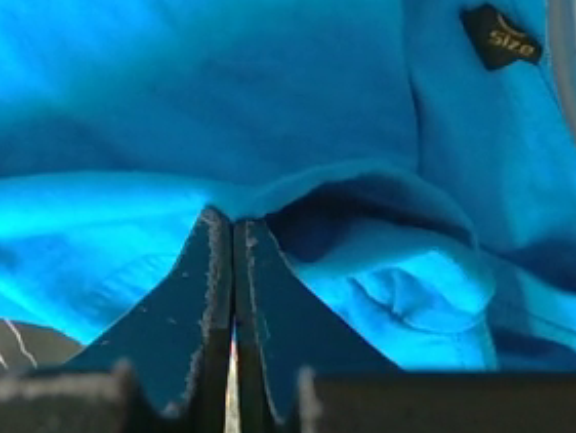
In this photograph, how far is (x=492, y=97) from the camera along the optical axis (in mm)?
206

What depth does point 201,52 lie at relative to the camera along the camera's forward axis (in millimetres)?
230

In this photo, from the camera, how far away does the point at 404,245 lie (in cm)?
20.0

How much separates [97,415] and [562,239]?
197 millimetres

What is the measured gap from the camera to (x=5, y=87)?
26.7 centimetres

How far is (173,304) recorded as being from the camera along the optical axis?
9.9 cm

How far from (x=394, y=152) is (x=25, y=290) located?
0.471 ft

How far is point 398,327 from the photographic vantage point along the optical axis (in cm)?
22.3

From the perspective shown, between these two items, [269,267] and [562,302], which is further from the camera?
[562,302]

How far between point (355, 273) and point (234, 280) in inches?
3.51

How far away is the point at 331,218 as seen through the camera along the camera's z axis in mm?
202

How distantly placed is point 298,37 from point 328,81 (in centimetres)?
1.4

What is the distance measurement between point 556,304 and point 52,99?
0.547 feet

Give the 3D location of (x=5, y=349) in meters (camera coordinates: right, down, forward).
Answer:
(-0.135, 0.063, 0.384)

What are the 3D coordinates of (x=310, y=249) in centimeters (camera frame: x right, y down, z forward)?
(0.5, 0.7, 19.6)

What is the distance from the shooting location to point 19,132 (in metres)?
0.276

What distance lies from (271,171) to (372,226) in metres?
0.047

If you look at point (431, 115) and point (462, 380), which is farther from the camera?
point (431, 115)

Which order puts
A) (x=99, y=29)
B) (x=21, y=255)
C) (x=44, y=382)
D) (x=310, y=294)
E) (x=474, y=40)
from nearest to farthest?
(x=44, y=382), (x=310, y=294), (x=474, y=40), (x=99, y=29), (x=21, y=255)

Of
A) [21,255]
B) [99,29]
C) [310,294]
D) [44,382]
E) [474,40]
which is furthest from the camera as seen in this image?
[21,255]

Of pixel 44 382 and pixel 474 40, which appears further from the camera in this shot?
pixel 474 40

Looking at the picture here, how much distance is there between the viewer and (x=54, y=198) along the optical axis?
0.800ft

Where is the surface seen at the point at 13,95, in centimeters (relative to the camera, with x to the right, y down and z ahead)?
(-9.4, -4.1, 26.8)
